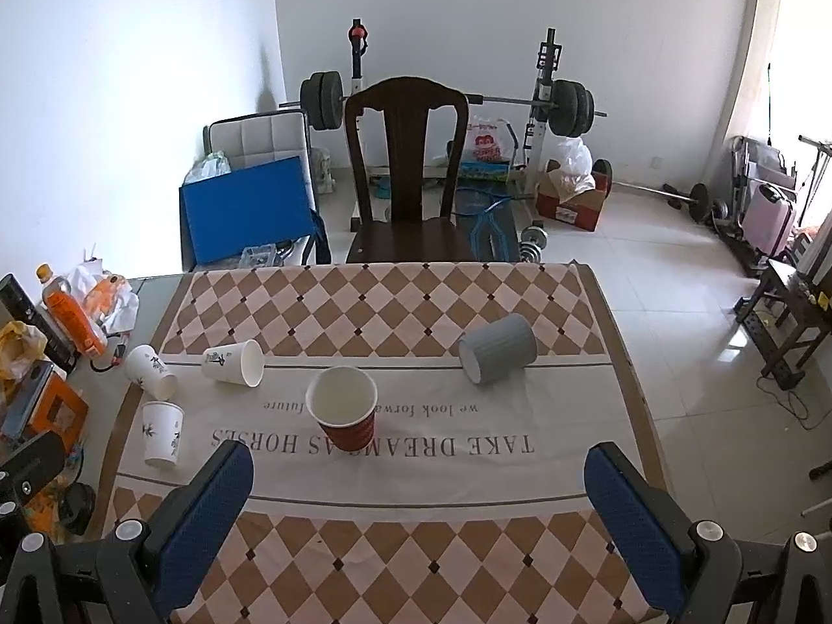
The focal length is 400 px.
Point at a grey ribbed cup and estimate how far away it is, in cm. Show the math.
Pixel: (497, 349)
Edges: (460, 365), (534, 335)
Span in pixels = √((534 − 460)² + (365 − 335)²) = 80 px
Physical span ≈ 12.3 cm
Depth = focal length × physical span / span in pixels = 400 × 12.3 / 80 = 61.5 cm
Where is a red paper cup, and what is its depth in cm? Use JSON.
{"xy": [346, 408], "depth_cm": 51.5}
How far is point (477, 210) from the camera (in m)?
1.976
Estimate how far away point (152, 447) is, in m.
0.481
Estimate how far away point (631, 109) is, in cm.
209.2
